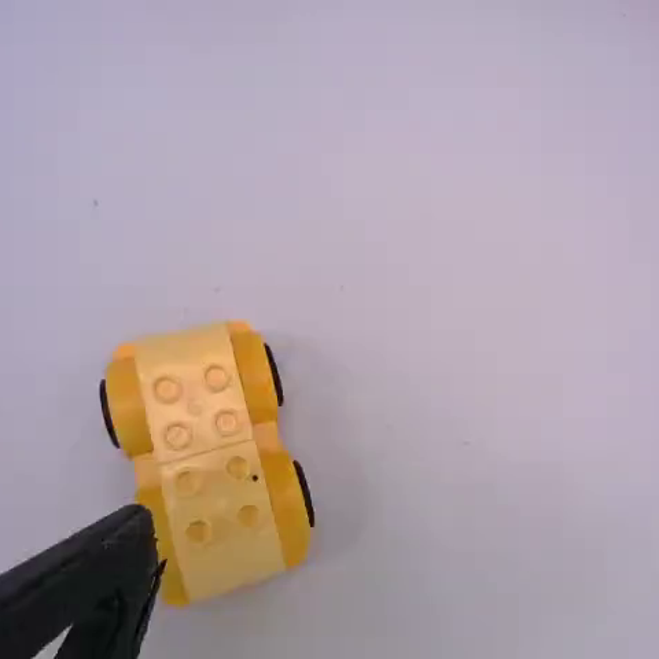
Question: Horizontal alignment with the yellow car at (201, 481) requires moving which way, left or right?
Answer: left

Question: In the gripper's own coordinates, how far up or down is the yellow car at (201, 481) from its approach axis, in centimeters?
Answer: down 4.6 cm

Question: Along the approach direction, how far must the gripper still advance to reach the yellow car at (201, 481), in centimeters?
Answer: 6.5 cm

